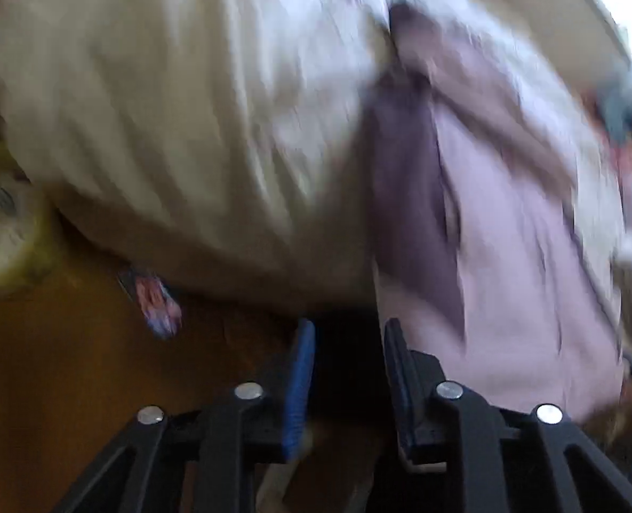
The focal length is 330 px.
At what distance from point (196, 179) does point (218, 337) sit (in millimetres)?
464

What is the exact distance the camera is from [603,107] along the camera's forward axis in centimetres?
99.3

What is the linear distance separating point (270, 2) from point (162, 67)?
125 mm

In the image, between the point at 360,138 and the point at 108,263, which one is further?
the point at 108,263

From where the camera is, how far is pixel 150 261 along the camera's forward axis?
0.427m

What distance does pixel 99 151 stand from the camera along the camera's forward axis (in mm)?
226

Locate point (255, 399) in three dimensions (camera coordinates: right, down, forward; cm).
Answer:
(-1.6, 3.5, 7.5)

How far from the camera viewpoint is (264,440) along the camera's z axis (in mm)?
66

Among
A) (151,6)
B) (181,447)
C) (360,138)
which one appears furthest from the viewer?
(360,138)

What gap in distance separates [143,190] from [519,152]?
509 mm

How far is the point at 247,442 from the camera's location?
6.6cm

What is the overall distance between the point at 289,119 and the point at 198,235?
5.99 inches

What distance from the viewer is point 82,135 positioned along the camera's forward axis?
208 millimetres

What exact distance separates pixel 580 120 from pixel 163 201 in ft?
4.621

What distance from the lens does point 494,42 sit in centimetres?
73.7

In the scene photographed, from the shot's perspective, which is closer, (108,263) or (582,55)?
(108,263)

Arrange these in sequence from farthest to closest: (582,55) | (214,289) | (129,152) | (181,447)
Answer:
1. (582,55)
2. (214,289)
3. (129,152)
4. (181,447)

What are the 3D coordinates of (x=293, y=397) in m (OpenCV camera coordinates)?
(-0.006, 0.036, 0.079)

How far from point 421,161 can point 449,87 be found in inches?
6.26

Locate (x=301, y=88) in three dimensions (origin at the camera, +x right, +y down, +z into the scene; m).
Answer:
(-0.017, -0.155, 0.276)

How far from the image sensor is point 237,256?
1.183 feet

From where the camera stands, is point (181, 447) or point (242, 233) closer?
point (181, 447)

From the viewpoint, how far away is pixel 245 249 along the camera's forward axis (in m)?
0.347
